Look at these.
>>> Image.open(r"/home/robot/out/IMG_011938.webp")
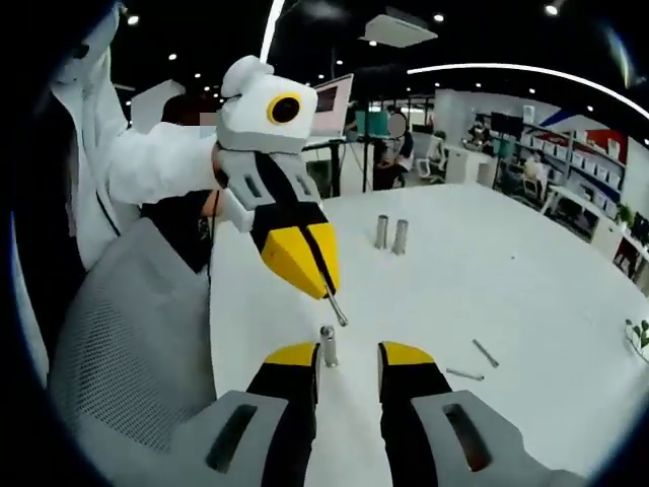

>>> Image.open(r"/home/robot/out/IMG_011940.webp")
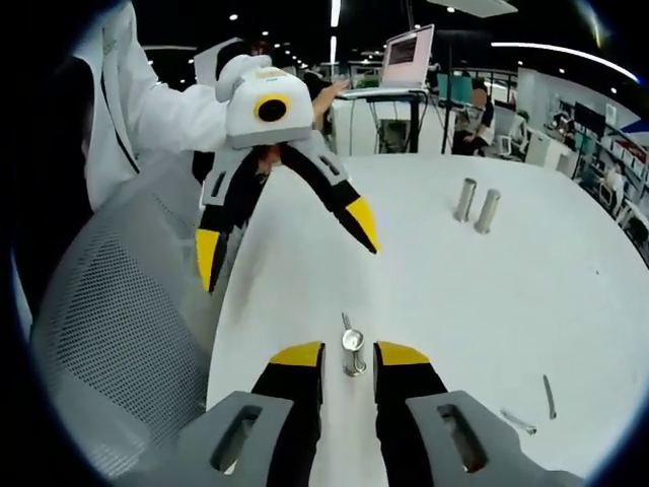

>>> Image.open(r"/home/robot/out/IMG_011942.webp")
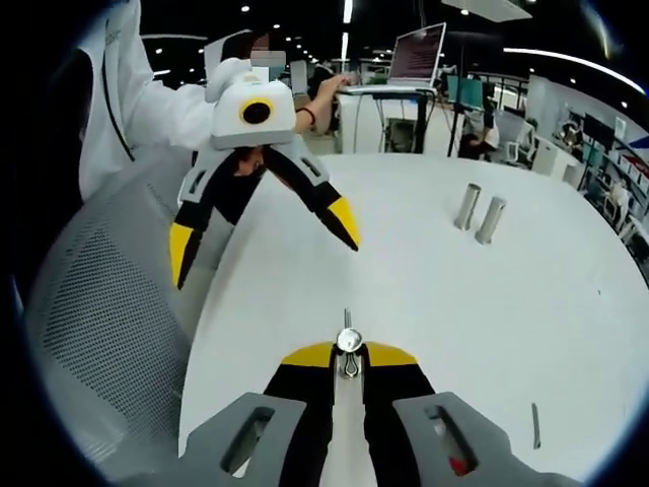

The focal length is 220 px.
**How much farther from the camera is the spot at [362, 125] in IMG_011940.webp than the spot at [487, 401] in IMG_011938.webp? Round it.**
173cm

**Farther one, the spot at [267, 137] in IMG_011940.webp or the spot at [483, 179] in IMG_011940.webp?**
the spot at [483, 179] in IMG_011940.webp

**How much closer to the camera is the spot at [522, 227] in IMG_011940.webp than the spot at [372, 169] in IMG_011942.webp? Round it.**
15cm

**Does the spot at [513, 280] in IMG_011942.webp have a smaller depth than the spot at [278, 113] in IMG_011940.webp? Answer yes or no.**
no

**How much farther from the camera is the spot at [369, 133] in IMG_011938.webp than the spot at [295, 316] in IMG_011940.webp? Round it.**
154cm

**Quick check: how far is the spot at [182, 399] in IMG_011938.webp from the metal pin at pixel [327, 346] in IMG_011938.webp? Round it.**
19cm

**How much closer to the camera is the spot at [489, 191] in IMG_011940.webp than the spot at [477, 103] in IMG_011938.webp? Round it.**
342cm

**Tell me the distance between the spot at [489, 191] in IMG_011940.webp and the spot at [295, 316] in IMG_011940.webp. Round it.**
28cm

